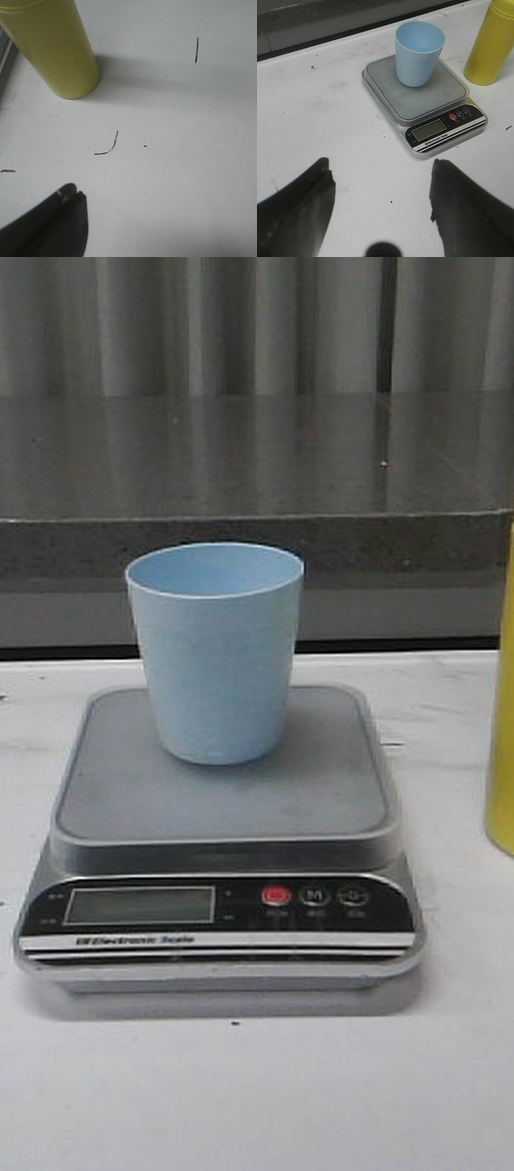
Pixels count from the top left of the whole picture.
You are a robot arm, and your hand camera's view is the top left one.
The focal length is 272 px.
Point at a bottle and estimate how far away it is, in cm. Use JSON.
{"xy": [54, 46], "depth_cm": 23.8}
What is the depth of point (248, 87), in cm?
34.3
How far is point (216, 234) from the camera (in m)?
0.28
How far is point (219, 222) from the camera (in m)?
0.28
